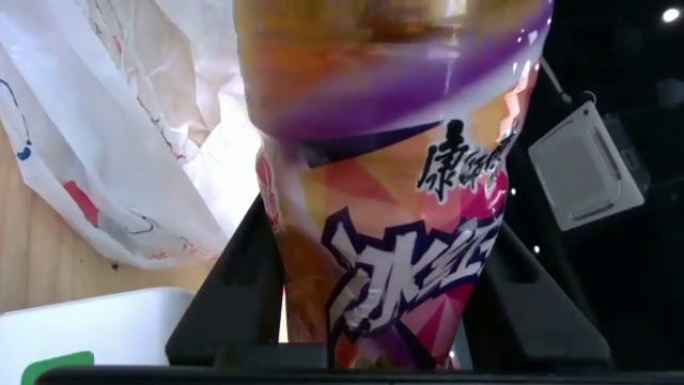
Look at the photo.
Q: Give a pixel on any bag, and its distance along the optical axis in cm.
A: (118, 160), 15 cm
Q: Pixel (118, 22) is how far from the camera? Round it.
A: 27 cm
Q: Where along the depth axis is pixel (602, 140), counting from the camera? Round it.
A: 268 cm
